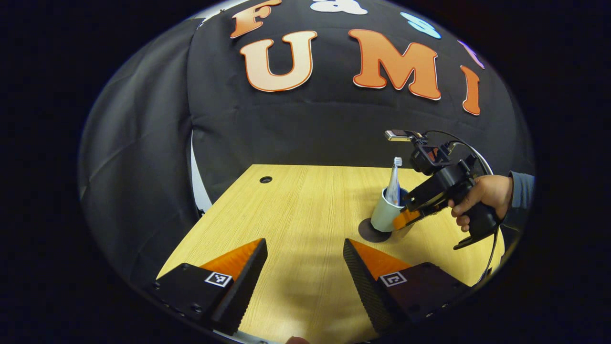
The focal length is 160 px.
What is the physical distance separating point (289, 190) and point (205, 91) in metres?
0.630

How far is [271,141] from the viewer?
676 millimetres

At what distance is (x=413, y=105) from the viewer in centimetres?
44.8

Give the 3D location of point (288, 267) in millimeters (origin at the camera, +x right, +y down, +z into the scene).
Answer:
(-39, 234, 284)

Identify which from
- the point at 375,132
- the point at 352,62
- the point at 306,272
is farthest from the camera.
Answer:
the point at 375,132

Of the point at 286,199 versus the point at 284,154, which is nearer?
the point at 286,199

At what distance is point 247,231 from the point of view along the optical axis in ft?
1.259

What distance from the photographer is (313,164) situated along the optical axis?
733 millimetres

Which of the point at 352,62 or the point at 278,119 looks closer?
the point at 352,62

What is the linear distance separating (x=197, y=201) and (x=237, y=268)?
39.34 inches

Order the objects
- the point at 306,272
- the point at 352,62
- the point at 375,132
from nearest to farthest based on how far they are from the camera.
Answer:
the point at 306,272, the point at 352,62, the point at 375,132

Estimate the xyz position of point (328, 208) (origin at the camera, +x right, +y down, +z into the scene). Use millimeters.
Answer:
(73, 117, 465)

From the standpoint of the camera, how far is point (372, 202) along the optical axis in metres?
0.471

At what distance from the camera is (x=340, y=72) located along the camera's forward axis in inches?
16.98

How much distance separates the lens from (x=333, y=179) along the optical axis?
0.617m

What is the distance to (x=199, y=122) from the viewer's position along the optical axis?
1.790 ft

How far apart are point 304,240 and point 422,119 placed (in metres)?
0.700

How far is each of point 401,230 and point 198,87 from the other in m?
0.979

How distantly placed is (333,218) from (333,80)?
0.539 metres

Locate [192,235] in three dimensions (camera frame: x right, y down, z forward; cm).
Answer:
(-35.1, 21.4, 34.4)

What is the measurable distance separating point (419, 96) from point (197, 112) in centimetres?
96.4

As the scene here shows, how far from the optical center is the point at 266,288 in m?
0.228
